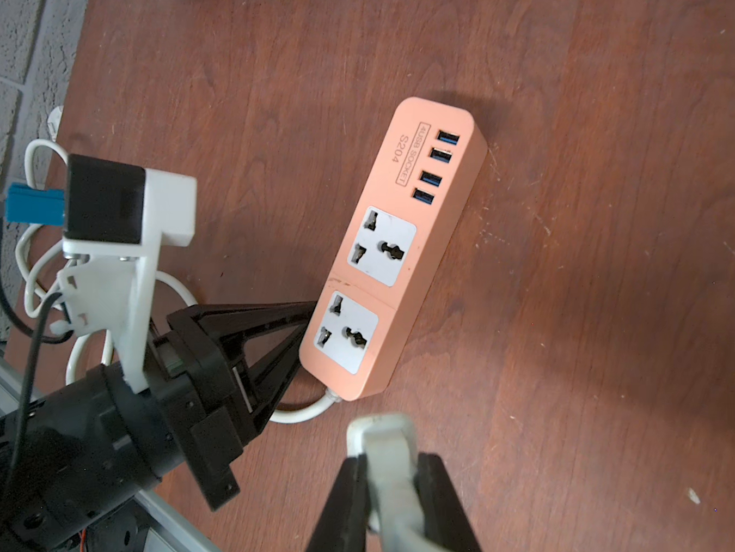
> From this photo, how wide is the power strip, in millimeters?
55
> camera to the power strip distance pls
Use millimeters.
196
